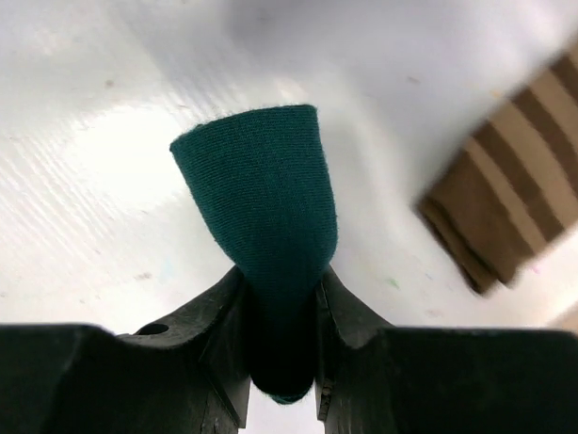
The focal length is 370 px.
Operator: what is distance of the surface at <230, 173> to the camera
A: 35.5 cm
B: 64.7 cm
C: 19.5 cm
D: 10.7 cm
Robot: D
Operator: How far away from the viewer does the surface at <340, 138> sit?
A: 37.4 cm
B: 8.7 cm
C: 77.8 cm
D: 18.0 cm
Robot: D
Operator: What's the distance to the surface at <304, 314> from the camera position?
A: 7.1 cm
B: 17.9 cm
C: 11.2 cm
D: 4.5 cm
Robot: C
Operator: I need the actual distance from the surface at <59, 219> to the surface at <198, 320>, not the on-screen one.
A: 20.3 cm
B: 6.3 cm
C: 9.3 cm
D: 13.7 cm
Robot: D
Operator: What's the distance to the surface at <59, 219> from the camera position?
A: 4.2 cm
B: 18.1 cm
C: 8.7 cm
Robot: B
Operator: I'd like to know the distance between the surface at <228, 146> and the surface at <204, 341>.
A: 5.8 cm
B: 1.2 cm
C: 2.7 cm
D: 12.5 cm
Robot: A
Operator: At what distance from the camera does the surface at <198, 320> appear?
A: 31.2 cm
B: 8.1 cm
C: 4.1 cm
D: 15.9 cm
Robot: B
